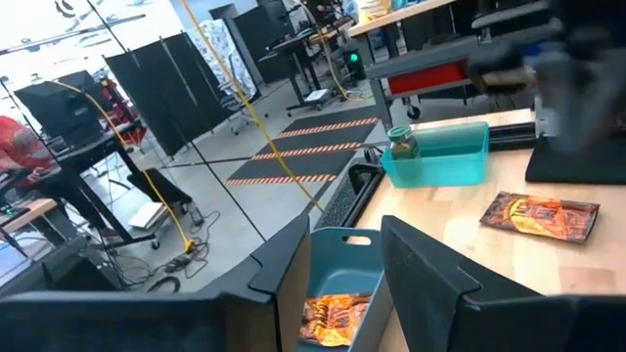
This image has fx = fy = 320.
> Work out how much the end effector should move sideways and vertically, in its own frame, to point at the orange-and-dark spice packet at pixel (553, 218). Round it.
Right by 0.31 m and down by 0.14 m.
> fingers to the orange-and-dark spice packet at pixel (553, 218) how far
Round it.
0.44 m.
